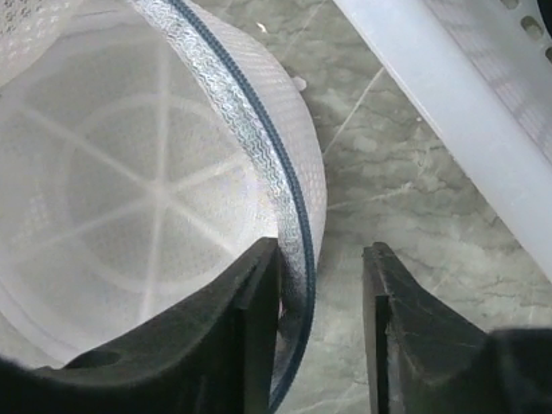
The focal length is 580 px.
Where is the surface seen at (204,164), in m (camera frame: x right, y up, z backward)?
(-0.028, 0.017, -0.242)

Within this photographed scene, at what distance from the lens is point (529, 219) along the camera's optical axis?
0.453 ft

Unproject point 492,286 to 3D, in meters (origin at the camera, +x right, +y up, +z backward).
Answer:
(0.092, -0.034, -0.241)

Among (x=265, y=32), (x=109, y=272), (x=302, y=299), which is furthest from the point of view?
(x=265, y=32)

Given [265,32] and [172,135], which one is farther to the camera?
[265,32]

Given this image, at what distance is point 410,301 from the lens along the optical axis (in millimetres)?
98

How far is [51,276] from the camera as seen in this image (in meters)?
0.219

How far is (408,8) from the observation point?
0.141m

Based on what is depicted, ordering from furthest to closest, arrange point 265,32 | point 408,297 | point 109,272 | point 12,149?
point 265,32 > point 109,272 > point 12,149 > point 408,297

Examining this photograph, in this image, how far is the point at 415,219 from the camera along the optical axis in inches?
9.76

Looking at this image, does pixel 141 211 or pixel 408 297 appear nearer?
pixel 408 297

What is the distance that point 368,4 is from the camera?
0.144 meters

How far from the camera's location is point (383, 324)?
0.308 ft

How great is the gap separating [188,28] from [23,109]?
0.349 feet

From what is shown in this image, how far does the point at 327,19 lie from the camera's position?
250mm

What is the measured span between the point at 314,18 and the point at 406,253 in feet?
0.361

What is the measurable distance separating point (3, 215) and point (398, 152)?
152mm

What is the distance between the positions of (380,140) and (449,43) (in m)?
0.110

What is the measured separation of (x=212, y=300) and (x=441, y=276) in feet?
0.548

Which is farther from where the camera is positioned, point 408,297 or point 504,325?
point 504,325

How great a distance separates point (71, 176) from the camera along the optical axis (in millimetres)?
228

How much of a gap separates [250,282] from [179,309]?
0.017 meters

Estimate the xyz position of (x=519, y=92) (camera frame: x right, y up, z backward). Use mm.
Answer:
(84, 40, -192)
